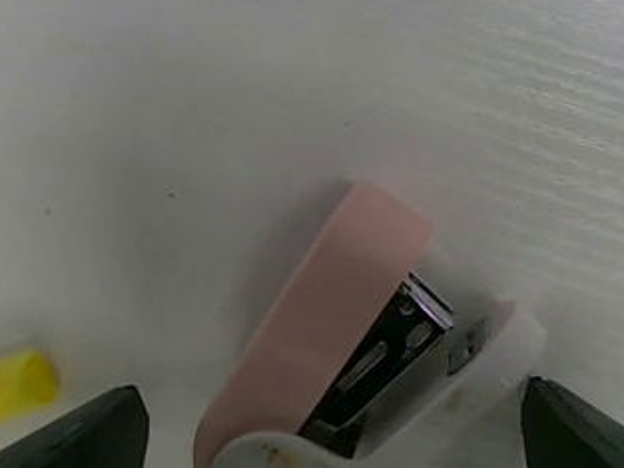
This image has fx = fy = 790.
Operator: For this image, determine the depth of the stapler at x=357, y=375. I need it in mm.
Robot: Roughly 136 mm
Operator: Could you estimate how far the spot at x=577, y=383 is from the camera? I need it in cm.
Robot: Roughly 15.0 cm
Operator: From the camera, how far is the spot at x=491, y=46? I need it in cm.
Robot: Roughly 14.1 cm
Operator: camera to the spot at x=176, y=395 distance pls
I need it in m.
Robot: Roughly 0.166 m
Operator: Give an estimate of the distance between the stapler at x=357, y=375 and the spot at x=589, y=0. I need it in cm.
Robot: Roughly 7.6 cm
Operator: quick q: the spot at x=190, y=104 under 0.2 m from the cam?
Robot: Yep
